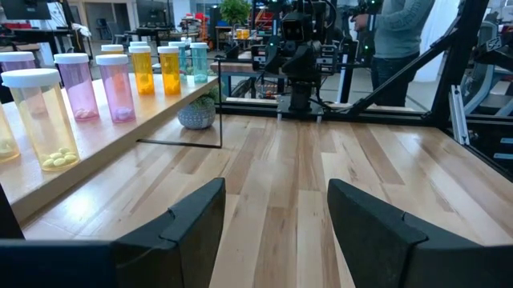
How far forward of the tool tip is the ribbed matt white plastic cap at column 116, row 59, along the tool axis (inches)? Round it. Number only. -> 6
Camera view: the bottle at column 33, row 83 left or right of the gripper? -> left
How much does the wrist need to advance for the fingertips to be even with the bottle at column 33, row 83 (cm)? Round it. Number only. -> 6
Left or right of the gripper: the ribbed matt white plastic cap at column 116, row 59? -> left
